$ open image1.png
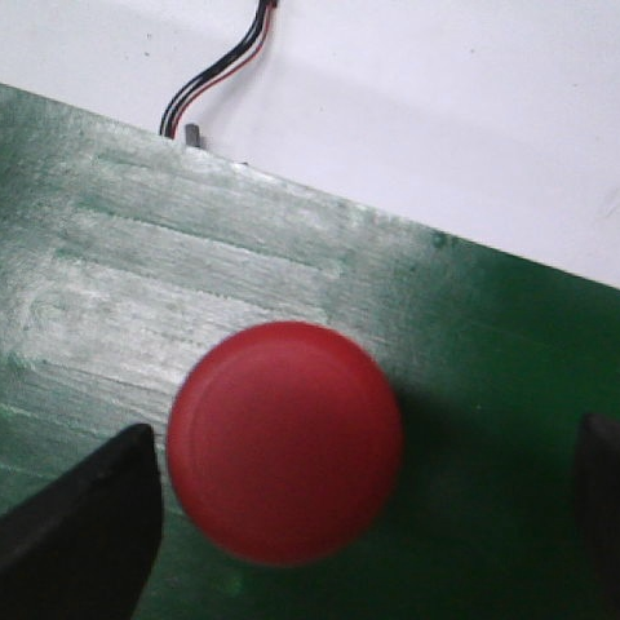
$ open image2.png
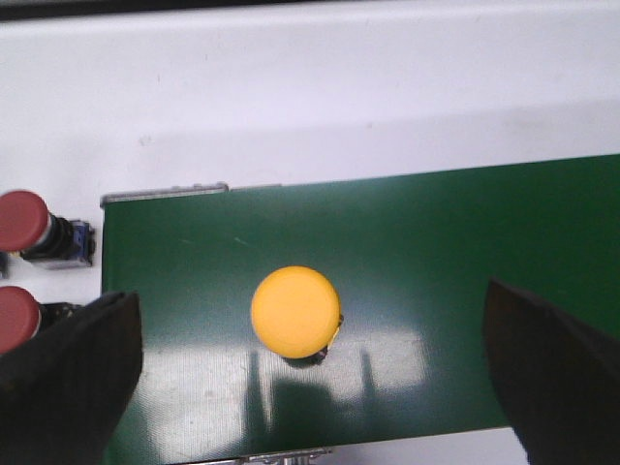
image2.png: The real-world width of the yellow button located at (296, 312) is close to 4 cm.
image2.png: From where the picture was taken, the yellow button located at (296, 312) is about 19 cm away.
